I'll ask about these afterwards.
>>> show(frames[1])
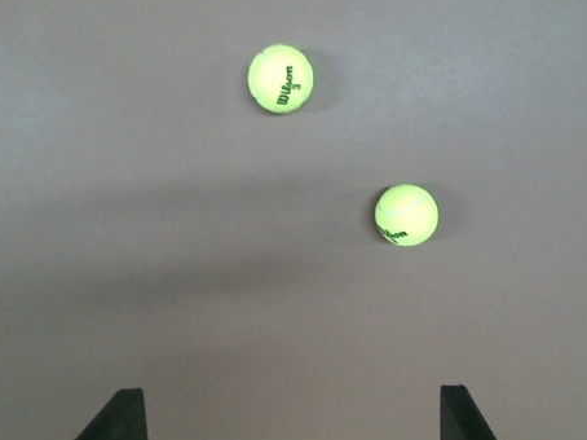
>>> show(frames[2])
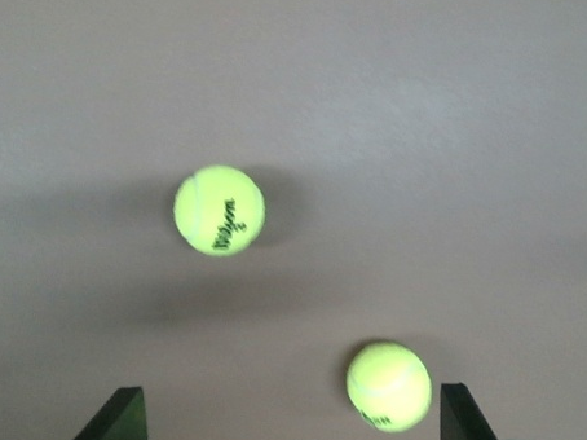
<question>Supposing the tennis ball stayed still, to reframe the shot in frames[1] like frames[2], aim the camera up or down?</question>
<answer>up</answer>
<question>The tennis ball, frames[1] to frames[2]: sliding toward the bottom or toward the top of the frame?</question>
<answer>toward the bottom</answer>
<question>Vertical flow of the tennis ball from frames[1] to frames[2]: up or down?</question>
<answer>down</answer>
